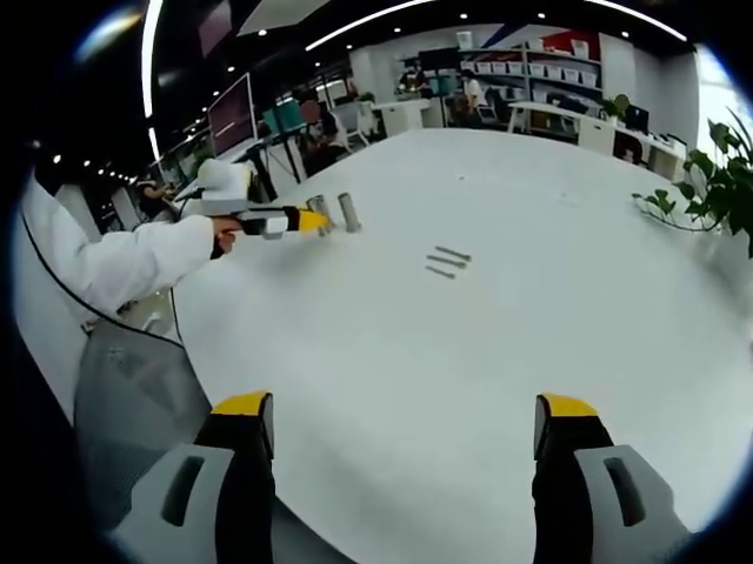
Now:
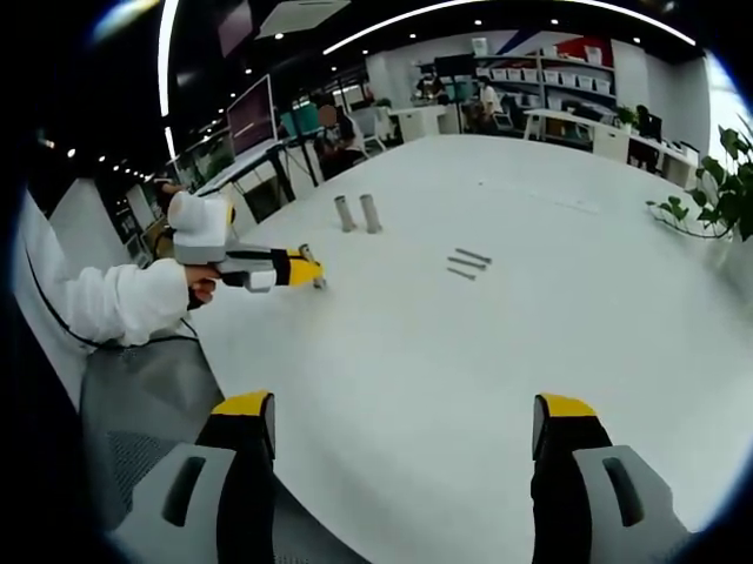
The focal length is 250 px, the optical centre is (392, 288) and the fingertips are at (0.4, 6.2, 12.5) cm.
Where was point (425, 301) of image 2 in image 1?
[405, 301]
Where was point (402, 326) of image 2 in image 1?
[384, 327]
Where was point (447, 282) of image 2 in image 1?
[429, 281]
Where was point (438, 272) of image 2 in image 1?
[418, 270]
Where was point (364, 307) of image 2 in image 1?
[345, 308]
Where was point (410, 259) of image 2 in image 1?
[389, 258]
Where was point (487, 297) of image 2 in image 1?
[470, 295]
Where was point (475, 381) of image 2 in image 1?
[462, 380]
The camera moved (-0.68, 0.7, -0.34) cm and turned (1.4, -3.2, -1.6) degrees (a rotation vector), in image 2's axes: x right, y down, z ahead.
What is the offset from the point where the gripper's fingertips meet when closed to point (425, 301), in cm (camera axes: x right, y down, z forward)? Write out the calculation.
In image 1: (405, 301)
Lens distortion: small
Without the rotation = (405, 301) rotated by (-1.4, 3.2, 1.6) degrees = (419, 308)
Disparity in y = 308 - 301 = 7 px, too small to triangulate
Depth by eye ≈ 27.3 cm
Right of the camera = (x - centre x) · depth / focal length = (425 - 392) · 27.3 / 250 = 3.6 cm
Down from the camera = (y - centre y) · depth / focal length = (301 - 288) · 27.3 / 250 = 1.4 cm
Offset = (right, down, depth) - fingertips = (3.6, 1.4, 27.3) - (0.4, 6.2, 12.5) = (3.2, -4.8, 14.8) cm
Between the fingers? no
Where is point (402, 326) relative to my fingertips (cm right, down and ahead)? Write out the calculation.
In image 1: (384, 327)
Lens distortion: small
Without the rotation = (384, 327) rotated by (-1.4, 3.2, 1.6) degrees = (397, 333)
Disparity in y = 333 - 326 = 7 px, too small to triangulate
Depth by eye ≈ 25.5 cm
Right of the camera = (x - centre x) · depth / focal length = (402 - 392) · 25.5 / 250 = 1.0 cm
Down from the camera = (y - centre y) · depth / focal length = (326 - 288) · 25.5 / 250 = 3.9 cm
Offset = (right, down, depth) - fingertips = (1.0, 3.9, 25.5) - (0.4, 6.2, 12.5) = (0.6, -2.3, 13.0) cm
Between the fingers? no
